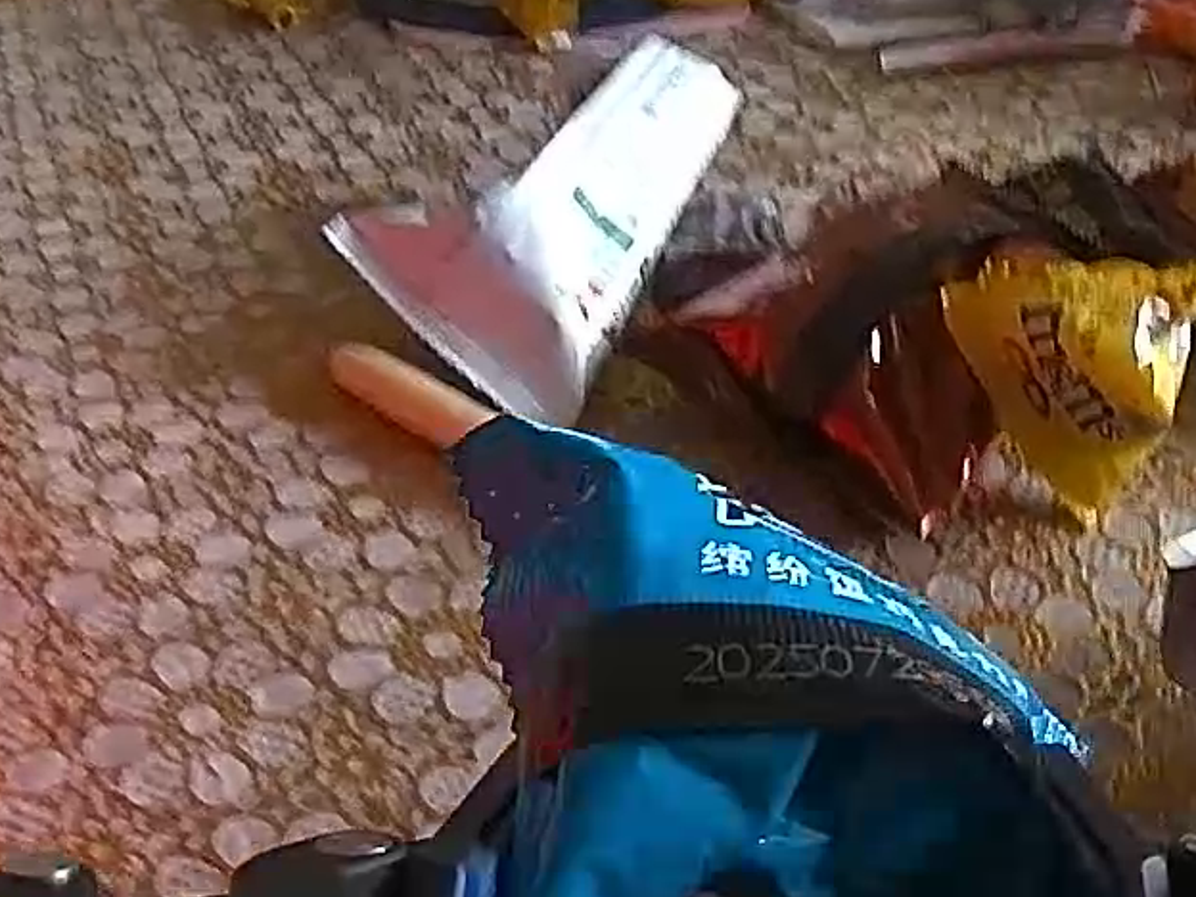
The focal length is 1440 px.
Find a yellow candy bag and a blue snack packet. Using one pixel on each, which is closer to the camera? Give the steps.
Yellow candy bag: at (1074, 353), depth ~ 28.8 cm
Blue snack packet: at (756, 733), depth ~ 12.9 cm
Compare the depths: 12.9 < 28.8
Closer to the camera: blue snack packet
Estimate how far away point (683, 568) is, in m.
0.139
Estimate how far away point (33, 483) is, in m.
0.289
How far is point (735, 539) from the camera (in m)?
0.144
